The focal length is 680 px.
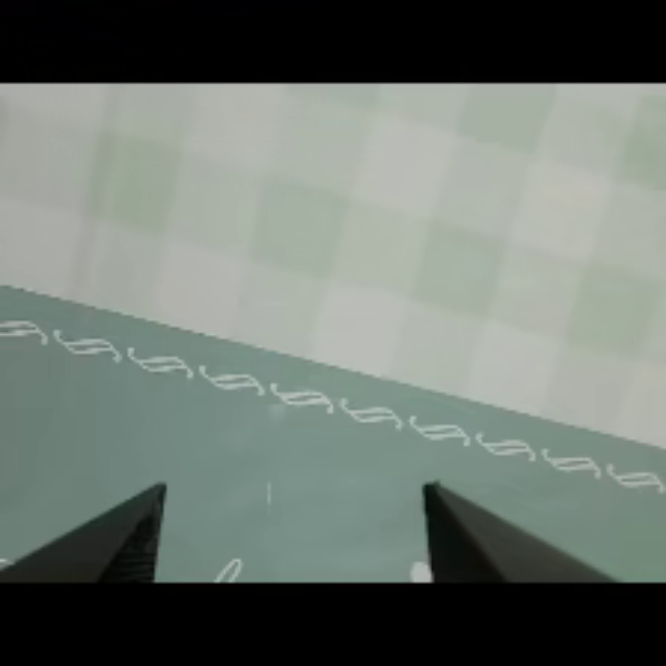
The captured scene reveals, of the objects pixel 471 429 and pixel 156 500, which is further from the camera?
pixel 471 429

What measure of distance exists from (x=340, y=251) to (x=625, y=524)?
20.6 centimetres

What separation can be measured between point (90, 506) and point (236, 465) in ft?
0.25

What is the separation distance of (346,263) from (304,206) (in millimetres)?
33

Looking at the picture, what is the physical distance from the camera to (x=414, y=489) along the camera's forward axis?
34.7 cm

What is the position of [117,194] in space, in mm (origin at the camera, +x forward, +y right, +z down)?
(315, -79, -81)

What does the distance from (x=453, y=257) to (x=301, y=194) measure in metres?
0.08

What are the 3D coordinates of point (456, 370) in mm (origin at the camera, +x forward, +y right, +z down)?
(339, 83, -1)

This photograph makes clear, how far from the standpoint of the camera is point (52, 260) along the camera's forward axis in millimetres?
318

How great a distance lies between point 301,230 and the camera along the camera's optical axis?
32.3 cm

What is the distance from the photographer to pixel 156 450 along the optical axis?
1.101 ft

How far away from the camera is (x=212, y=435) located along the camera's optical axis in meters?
0.34

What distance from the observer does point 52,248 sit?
317 millimetres

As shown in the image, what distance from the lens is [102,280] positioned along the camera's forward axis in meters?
0.32

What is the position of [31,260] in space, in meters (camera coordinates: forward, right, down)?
(0.317, -0.120, -0.052)

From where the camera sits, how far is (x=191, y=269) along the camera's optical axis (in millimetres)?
323

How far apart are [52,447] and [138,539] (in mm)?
183

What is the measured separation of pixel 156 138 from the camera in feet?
1.02

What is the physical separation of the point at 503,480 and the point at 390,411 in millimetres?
70

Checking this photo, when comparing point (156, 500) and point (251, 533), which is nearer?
point (156, 500)
